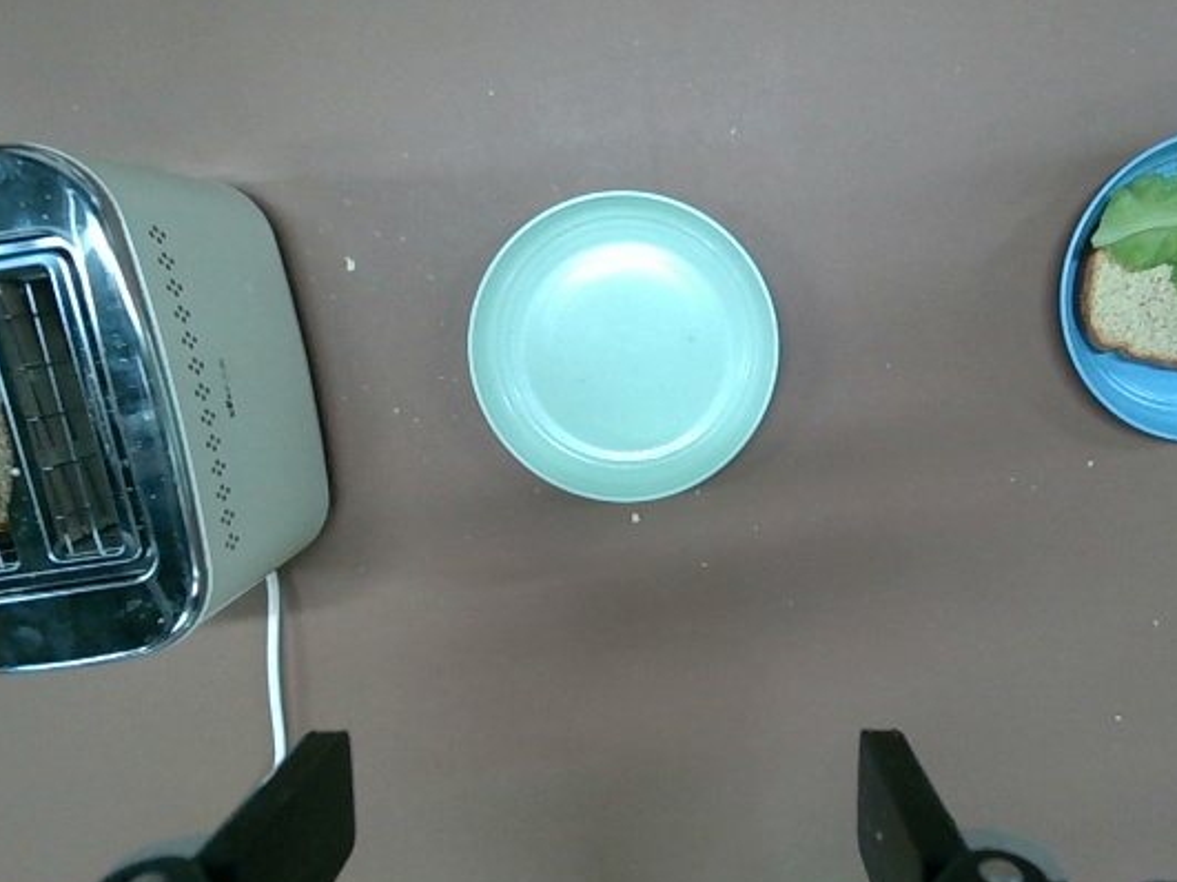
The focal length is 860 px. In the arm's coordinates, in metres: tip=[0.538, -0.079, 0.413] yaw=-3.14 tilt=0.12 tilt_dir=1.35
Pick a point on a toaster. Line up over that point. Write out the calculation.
Toaster: pixel (120, 309)
Where the gripper would land: (663, 393)
Error right in the picture: about -0.242 m
Error up in the picture: about 0.072 m
Picture right, in the arm's axes = (cos(yaw), sin(yaw)) = (cos(-3.14), sin(-3.14)) = (-1.000, -0.002)
Picture up, in the arm's axes = (-sin(yaw), cos(yaw)) = (0.002, -1.000)
Move = error right * picture right + error up * picture up = -0.242 * (-1.000, -0.002) + 0.072 * (0.002, -1.000) = (0.242, -0.072) m
Goal = tip + move = (0.538, -0.079) + (0.242, -0.072) = (0.780, -0.151) m
Distance to move = sqrt(0.242^2 + (-0.072)^2) = 0.252 m
Lined up to begin with (within 0.02 m)? 0.252 >= 0.02, so no
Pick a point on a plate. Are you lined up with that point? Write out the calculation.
Plate: pixel (623, 326)
Where the gripper would land: (663, 393)
Error right in the picture: about -0.025 m
Error up in the picture: about 0.045 m
Picture right, in the arm's axes = (cos(yaw), sin(yaw)) = (cos(-3.14), sin(-3.14)) = (-1.000, -0.002)
Picture up, in the arm's axes = (-sin(yaw), cos(yaw)) = (0.002, -1.000)
Move = error right * picture right + error up * picture up = -0.025 * (-1.000, -0.002) + 0.045 * (0.002, -1.000) = (0.025, -0.045) m
Goal = tip + move = (0.538, -0.079) + (0.025, -0.045) = (0.563, -0.124) m
Distance to move = sqrt(0.025^2 + (-0.045)^2) = 0.051 m
Lined up (within 0.02 m)? 0.051 >= 0.02, so no
